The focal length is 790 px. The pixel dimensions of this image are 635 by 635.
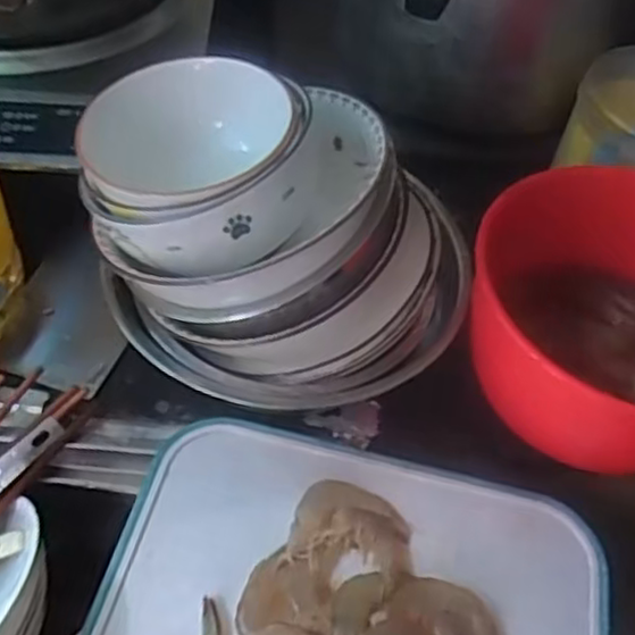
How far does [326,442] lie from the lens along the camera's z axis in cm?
50.1

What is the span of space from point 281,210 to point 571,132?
328mm

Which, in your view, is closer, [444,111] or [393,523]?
[393,523]

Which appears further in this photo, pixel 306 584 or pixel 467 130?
pixel 467 130

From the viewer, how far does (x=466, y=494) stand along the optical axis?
48.4cm

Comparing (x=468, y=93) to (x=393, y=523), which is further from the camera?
(x=468, y=93)

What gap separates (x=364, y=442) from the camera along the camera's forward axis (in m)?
0.513

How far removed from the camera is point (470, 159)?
69.6cm

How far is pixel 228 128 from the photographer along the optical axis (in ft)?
1.528

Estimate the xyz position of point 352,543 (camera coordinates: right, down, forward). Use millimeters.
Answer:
(20, 129, 456)

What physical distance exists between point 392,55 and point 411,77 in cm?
2.3

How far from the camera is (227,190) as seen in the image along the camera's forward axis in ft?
1.284

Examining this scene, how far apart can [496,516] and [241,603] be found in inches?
6.29

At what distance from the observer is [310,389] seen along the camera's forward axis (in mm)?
457

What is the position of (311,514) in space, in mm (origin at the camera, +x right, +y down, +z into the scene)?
(-3, 114, 460)

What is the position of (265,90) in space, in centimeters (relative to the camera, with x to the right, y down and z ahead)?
(-2.9, -12.8, 44.3)

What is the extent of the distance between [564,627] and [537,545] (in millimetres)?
46

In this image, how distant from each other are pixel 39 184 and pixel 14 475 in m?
0.232

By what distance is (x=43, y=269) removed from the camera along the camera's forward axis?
23.31 inches

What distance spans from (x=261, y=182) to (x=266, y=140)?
0.056m

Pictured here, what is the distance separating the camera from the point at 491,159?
69.7cm
